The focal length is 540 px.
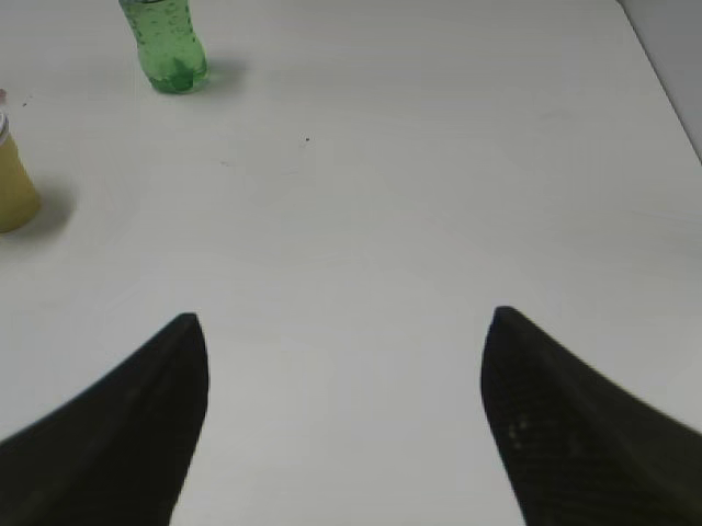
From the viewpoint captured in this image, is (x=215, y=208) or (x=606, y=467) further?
(x=215, y=208)

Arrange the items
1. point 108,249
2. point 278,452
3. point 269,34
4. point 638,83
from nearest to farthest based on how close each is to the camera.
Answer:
1. point 278,452
2. point 108,249
3. point 638,83
4. point 269,34

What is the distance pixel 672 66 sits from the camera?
19.70 inches

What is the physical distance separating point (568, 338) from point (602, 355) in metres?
0.022

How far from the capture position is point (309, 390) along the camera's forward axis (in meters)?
0.335

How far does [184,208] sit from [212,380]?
0.148 m

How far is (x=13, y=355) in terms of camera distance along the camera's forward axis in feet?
1.148

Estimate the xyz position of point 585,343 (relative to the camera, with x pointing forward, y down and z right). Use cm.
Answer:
(35.2, 6.5, 15.1)

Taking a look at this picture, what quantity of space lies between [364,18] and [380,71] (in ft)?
0.311

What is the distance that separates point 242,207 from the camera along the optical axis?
424mm

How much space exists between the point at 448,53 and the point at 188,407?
1.662 ft

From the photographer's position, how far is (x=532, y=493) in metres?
0.099

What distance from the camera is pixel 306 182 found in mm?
439

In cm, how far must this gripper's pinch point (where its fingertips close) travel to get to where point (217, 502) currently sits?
22.4

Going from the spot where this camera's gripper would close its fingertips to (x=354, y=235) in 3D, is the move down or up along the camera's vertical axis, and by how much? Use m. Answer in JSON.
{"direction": "up", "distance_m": 0.032}

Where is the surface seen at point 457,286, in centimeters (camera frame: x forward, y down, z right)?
(37.9, 3.1, 7.4)

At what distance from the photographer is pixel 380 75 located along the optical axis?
0.523m

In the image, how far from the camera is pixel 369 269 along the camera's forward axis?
38.8 centimetres

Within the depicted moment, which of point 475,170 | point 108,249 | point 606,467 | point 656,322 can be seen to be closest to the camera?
point 606,467

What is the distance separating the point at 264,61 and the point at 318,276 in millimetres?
263

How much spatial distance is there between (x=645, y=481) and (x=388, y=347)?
289mm

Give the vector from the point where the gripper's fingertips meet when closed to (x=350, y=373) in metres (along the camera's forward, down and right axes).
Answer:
(0.220, 0.057, -0.001)

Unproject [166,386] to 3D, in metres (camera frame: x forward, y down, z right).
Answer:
(0.094, 0.025, -0.032)

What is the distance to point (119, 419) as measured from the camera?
0.077m

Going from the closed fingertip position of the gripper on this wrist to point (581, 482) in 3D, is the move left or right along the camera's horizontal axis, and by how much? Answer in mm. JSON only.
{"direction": "right", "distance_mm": 35}
